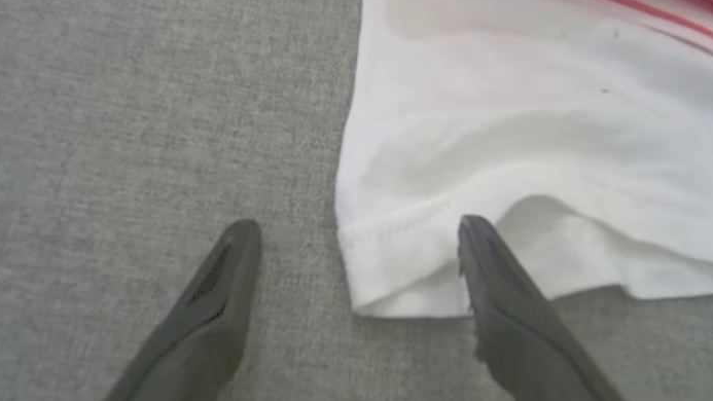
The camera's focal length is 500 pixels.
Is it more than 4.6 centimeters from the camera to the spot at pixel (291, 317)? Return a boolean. True
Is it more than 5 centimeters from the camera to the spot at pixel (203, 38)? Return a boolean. True
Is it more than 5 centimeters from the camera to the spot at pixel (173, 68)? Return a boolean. True
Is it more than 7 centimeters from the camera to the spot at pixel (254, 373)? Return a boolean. True
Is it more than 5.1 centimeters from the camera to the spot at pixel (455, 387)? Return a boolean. True
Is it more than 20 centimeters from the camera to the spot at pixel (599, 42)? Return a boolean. False
